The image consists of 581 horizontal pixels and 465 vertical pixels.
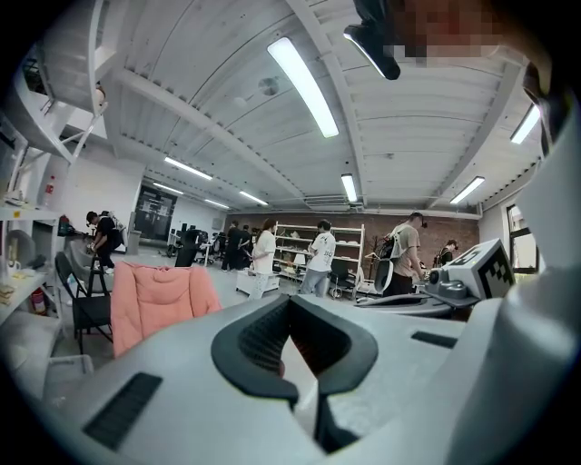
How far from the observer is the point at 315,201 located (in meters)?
4.482

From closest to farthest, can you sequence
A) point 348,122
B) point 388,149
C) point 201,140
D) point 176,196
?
point 348,122, point 388,149, point 201,140, point 176,196

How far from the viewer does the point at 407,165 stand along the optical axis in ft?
6.670

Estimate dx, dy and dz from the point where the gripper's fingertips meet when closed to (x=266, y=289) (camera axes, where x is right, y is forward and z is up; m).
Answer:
(-0.524, 2.853, -1.282)

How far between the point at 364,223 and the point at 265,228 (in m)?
3.361

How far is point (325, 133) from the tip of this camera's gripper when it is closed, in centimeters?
189.6

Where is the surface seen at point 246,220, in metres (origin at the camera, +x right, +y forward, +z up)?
(-1.750, 5.483, 0.432)

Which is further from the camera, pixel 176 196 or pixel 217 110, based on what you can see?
pixel 176 196

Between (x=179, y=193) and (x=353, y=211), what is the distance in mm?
6358

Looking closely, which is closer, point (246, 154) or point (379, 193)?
point (246, 154)

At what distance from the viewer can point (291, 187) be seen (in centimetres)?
389.0

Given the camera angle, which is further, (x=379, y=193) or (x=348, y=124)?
(x=379, y=193)

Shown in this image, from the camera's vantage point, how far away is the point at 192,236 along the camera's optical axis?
111.9cm

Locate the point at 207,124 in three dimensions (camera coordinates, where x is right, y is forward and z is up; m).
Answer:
(-1.288, 1.658, 1.674)

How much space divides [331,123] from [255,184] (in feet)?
11.053

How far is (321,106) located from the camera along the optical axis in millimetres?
1103

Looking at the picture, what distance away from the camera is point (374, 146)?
6.146ft

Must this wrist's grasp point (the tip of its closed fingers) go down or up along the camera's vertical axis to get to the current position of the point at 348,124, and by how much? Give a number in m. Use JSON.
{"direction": "up", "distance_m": 1.408}

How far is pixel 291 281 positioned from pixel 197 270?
3769mm

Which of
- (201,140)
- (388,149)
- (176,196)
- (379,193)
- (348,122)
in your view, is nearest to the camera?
(348,122)

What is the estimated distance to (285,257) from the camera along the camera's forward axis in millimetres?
4815

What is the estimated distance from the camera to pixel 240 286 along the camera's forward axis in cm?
273.5

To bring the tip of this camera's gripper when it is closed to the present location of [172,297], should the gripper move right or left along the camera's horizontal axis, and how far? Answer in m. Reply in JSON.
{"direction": "left", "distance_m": 0.751}

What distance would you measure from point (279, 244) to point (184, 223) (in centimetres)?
378.4

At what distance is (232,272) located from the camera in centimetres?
420.8

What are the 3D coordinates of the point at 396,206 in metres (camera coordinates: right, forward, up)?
(3.310, 3.587, 0.747)

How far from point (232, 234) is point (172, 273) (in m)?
3.692
